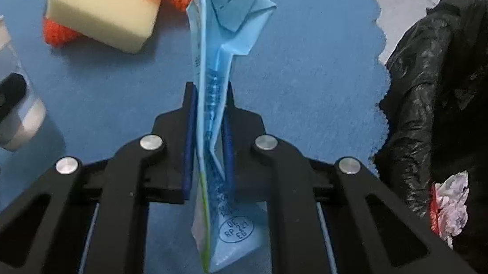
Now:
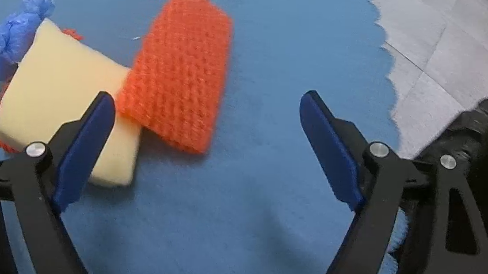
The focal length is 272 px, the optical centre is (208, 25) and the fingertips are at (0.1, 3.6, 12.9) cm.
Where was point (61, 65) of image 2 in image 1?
out of view
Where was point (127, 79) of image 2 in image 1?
out of view
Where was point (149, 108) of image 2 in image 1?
out of view
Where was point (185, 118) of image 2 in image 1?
out of view
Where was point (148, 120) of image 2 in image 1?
out of view
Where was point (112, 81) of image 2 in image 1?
out of view
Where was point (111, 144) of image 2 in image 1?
[136, 7]
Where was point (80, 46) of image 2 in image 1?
out of view
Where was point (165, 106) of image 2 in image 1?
out of view
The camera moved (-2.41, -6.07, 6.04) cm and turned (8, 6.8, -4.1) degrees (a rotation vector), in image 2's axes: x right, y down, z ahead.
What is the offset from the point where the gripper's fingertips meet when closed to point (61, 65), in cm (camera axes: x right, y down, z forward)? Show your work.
In image 1: out of view, so can't triangulate
Depth ≈ 14.8 cm
Right of the camera ≈ -9.0 cm
Down from the camera ≈ 2.4 cm
From the fingertips = (right, down, depth) - fingertips = (-9.0, 2.4, 14.8) - (0.1, 3.6, 12.9) = (-9.1, -1.2, 1.9) cm
Is that point where the fingertips would close? no
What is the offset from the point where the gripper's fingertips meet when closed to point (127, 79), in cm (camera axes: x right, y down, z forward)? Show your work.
In image 1: out of view, so can't triangulate
Depth ≈ 16.4 cm
Right of the camera ≈ -5.1 cm
Down from the camera ≈ 3.4 cm
From the fingertips = (right, down, depth) - fingertips = (-5.1, 3.4, 16.4) - (0.1, 3.6, 12.9) = (-5.2, -0.2, 3.5) cm
Is that point where the fingertips would close? no
